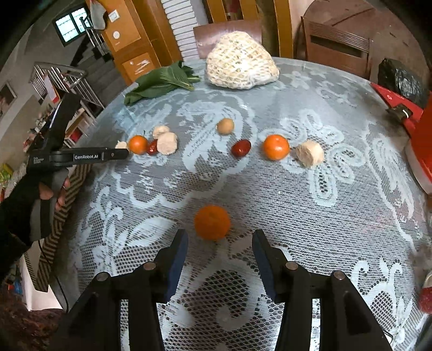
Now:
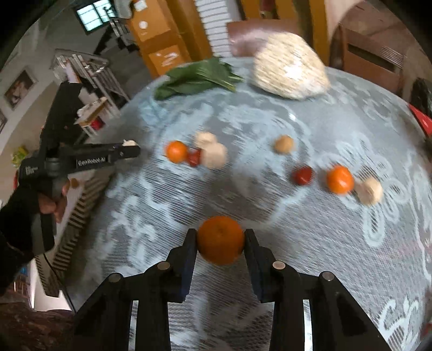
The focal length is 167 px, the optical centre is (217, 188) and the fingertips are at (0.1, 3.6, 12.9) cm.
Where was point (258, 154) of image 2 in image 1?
[206, 138]
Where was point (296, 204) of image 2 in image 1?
[237, 173]
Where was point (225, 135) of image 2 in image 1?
[180, 127]
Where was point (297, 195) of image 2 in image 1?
[238, 166]
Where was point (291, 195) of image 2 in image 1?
[232, 167]
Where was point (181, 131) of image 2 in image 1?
[144, 129]
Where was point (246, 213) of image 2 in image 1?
[193, 186]
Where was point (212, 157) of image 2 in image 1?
[165, 144]
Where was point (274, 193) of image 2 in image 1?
[218, 167]
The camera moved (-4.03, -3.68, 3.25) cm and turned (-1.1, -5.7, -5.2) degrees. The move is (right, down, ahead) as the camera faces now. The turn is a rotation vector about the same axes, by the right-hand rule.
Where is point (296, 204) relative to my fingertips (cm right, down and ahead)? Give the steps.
Same point in image 1: (237, 173)
Lens distortion: too large to triangulate
Depth by eye ≈ 17.1 cm
Right of the camera ≈ 8.9 cm
Down from the camera ≈ 1.8 cm
From the fingertips = (right, down, depth) - fingertips = (8.9, 1.8, 17.1) - (0.1, 3.6, 12.9) = (8.8, -1.8, 4.2) cm
Between the fingers? no
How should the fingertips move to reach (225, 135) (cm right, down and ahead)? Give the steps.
Same point in image 1: (180, 127)
Lens distortion: too large to triangulate
Depth by eye ≈ 24.8 cm
Right of the camera ≈ 1.3 cm
Down from the camera ≈ -8.1 cm
From the fingertips = (right, down, depth) - fingertips = (1.3, -8.1, 24.8) - (0.1, 3.6, 12.9) = (1.2, -11.7, 11.9) cm
Between the fingers? no
